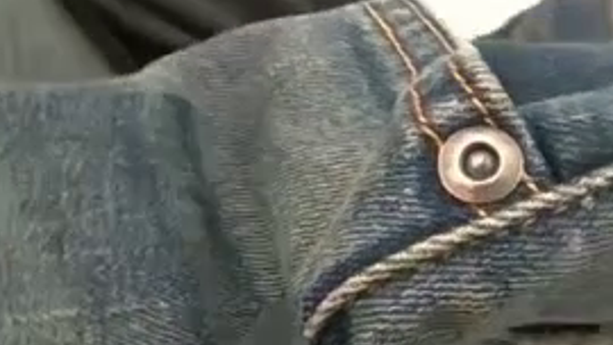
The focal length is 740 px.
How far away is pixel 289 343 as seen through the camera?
89mm

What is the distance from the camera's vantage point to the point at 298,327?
94 mm

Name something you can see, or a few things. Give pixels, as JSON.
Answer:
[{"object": "dark denim garment", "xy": [51, 232]}]

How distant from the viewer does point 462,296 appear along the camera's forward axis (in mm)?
94

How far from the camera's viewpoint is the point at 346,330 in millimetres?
91
